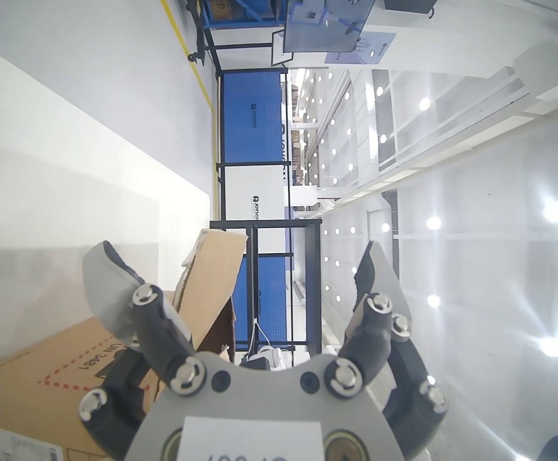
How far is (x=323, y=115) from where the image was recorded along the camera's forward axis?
4.926 metres

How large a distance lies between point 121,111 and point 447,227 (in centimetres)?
521.2

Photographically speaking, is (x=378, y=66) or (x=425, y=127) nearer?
(x=378, y=66)

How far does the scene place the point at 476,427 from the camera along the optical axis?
313.2 centimetres

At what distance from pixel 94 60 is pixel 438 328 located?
5955mm

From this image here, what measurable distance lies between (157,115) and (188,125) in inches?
26.03

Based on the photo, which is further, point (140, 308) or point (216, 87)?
point (216, 87)

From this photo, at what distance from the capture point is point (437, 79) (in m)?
3.460

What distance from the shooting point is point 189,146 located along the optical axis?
222.0 centimetres

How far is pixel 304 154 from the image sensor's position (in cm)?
551.2

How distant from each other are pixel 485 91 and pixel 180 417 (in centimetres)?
539.7

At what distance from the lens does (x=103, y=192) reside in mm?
286

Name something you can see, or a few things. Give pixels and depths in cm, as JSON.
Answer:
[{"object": "round ceiling lamps", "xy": [434, 222], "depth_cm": 410.2}]

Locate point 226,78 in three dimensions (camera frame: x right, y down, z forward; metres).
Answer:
(-0.642, -2.467, 3.215)

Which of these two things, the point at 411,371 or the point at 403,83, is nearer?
the point at 411,371

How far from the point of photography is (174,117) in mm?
1853

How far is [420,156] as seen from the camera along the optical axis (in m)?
3.842

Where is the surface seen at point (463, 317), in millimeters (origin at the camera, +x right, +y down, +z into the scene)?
(3683, 1551, 3659)
